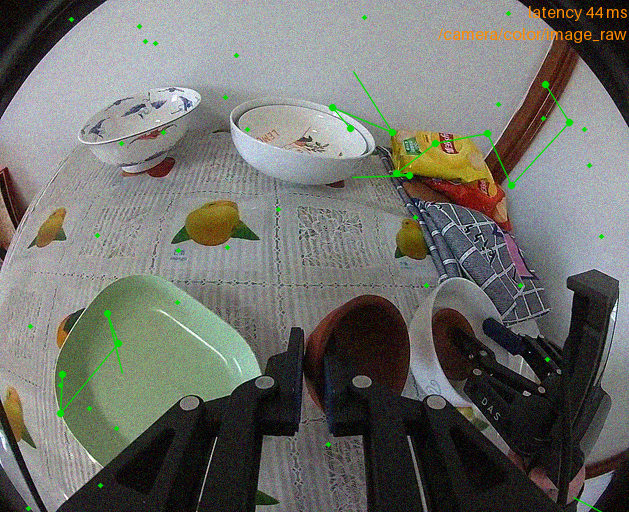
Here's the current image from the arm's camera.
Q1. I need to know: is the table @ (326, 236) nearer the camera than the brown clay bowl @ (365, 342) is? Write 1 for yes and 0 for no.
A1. 0

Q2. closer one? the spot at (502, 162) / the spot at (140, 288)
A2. the spot at (140, 288)

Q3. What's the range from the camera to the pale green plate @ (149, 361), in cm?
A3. 14.2 cm

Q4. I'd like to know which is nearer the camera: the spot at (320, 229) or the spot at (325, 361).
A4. the spot at (325, 361)

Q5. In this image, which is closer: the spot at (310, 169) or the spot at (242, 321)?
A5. the spot at (242, 321)

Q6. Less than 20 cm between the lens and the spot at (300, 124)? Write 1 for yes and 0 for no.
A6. 0

